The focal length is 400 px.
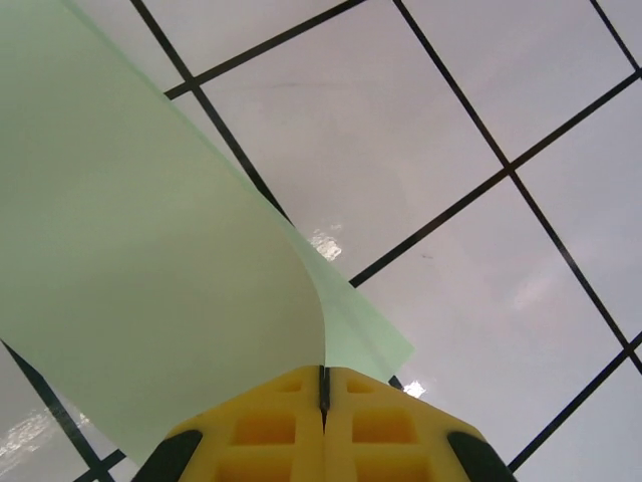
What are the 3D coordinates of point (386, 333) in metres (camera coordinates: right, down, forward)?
(0.027, 0.036, 0.158)

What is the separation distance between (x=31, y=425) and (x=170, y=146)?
105 mm

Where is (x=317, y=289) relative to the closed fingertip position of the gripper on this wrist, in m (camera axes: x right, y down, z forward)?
(-0.002, -0.016, 0.060)

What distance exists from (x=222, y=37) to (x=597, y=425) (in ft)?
0.755

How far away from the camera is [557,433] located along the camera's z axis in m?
0.169

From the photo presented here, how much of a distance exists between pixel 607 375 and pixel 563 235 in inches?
2.59

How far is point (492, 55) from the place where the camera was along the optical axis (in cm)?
18.6

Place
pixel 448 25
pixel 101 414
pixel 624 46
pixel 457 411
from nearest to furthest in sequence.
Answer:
pixel 101 414 < pixel 457 411 < pixel 448 25 < pixel 624 46

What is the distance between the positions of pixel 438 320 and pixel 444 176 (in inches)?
2.44

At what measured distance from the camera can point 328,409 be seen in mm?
71

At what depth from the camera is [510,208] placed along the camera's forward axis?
0.177 m

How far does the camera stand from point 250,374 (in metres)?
0.143

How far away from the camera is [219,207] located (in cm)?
14.9

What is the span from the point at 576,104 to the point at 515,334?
11.7 cm

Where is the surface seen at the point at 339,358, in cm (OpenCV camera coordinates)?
(0.8, 4.4, 15.3)

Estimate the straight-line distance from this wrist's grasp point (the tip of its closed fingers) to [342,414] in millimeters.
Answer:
27

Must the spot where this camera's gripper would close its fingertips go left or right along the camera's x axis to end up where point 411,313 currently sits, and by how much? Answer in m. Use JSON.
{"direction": "right", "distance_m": 0.036}

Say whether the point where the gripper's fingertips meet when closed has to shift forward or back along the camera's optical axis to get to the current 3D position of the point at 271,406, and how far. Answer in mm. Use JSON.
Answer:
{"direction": "back", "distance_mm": 23}

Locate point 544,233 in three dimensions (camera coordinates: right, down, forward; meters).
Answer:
(0.103, -0.004, 0.180)

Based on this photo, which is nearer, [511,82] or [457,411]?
[457,411]

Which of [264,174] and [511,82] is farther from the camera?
[511,82]

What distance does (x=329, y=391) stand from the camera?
76mm

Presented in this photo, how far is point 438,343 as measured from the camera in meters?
0.162

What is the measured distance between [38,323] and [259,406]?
0.339ft

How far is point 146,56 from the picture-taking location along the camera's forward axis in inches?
5.96

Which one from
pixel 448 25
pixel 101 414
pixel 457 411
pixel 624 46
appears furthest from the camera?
pixel 624 46

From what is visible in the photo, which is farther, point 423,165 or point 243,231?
point 423,165
